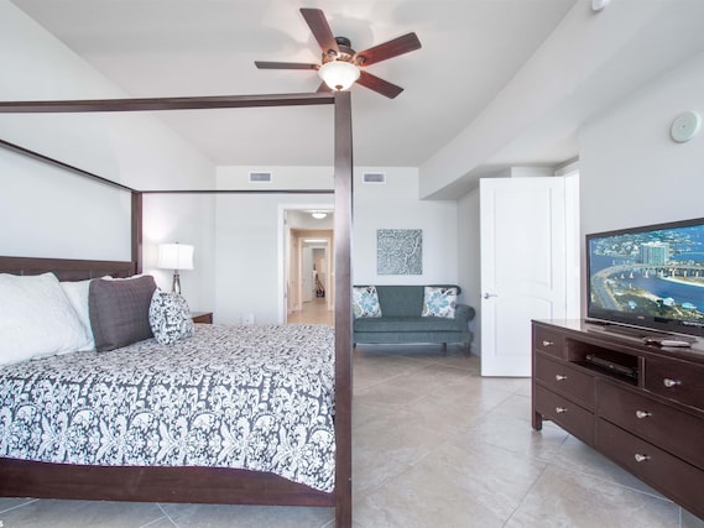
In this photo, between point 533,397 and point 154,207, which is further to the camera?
point 154,207

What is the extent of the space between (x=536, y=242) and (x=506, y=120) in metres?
1.30

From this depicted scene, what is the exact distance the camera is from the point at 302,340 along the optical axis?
2.24 meters

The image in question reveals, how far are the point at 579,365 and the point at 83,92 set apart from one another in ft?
12.7

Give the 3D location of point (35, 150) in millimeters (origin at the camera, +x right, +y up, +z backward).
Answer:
(-2004, 719, -2166)

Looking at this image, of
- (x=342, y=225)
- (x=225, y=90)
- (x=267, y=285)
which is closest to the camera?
(x=342, y=225)

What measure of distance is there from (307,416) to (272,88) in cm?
265

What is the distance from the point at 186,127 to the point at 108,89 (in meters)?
0.99

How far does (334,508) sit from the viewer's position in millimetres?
1536

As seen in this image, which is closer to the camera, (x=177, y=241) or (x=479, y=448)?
(x=479, y=448)

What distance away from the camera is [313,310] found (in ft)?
32.6

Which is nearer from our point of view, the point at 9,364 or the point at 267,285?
the point at 9,364

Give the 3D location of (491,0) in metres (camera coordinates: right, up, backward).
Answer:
(0.81, 1.53, -2.03)

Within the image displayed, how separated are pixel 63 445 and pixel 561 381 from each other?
2.67 meters

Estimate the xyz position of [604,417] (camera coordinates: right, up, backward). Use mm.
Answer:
(1367, -833, -1895)

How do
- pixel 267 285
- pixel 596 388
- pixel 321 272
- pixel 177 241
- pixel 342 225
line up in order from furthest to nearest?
pixel 321 272, pixel 267 285, pixel 177 241, pixel 596 388, pixel 342 225

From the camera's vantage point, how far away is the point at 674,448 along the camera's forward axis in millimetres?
1496

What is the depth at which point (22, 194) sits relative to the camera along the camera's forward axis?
2.08 metres

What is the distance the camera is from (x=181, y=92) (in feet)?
9.87

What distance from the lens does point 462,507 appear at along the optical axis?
1.63m

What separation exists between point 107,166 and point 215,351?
6.45 ft

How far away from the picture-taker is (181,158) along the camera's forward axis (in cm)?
402

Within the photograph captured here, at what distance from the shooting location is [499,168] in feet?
12.4
